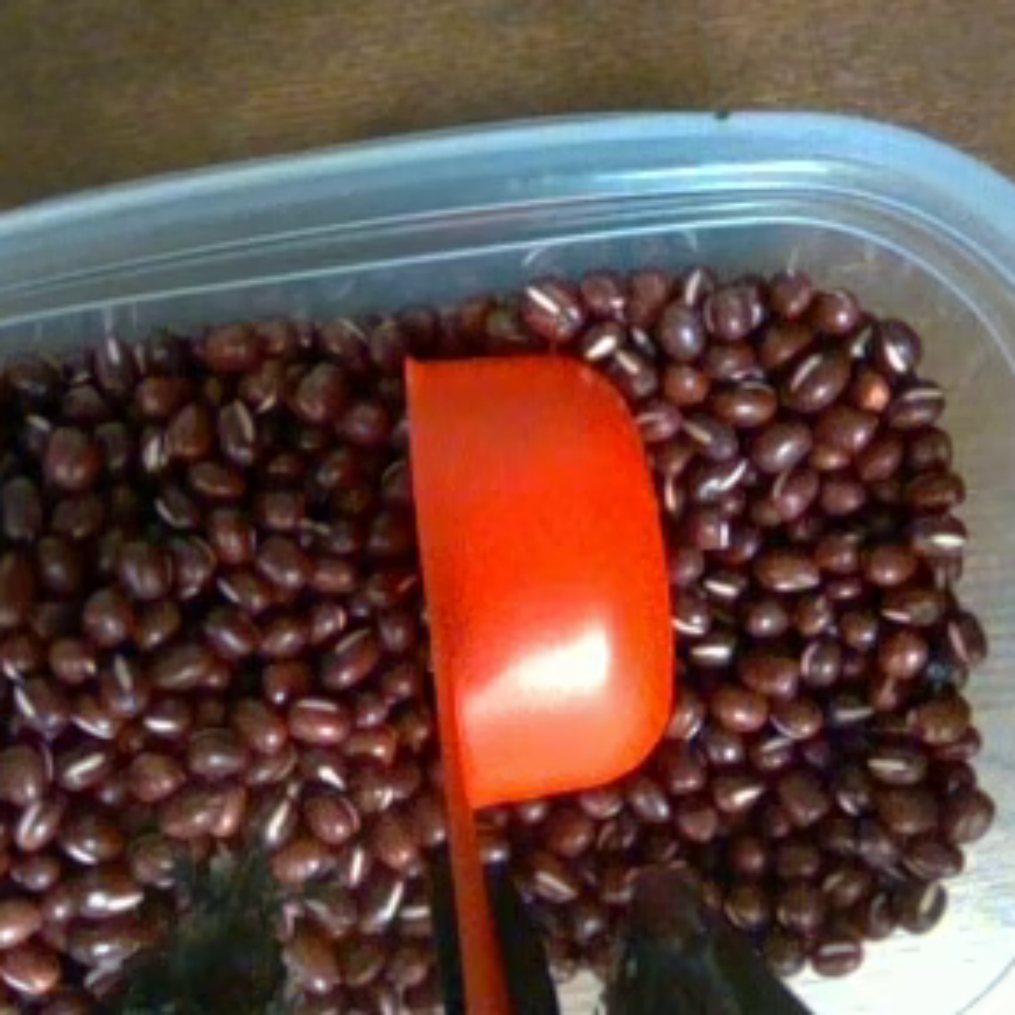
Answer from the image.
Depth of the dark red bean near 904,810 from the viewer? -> 14 centimetres
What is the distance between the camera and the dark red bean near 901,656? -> 14 centimetres
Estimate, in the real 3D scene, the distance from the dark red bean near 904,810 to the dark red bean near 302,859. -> 8 centimetres
